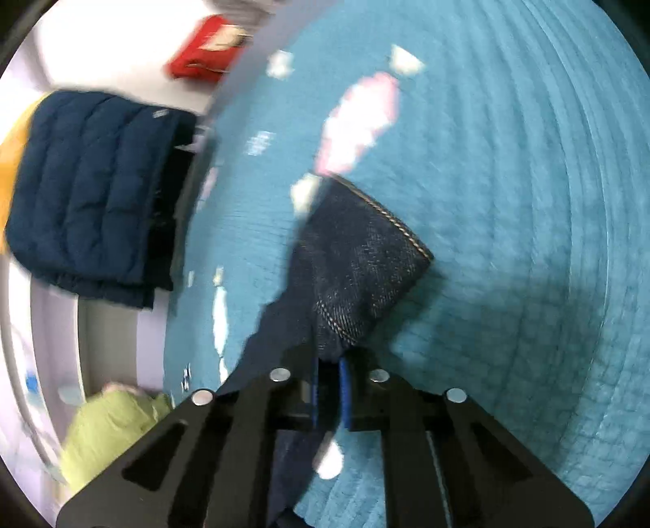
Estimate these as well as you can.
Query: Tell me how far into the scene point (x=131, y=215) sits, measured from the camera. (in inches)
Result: 20.0in, roughly.
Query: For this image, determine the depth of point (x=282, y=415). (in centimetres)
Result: Roughly 6.1cm.
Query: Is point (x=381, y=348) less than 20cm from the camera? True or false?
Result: true
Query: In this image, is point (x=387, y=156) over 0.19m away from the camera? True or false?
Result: false
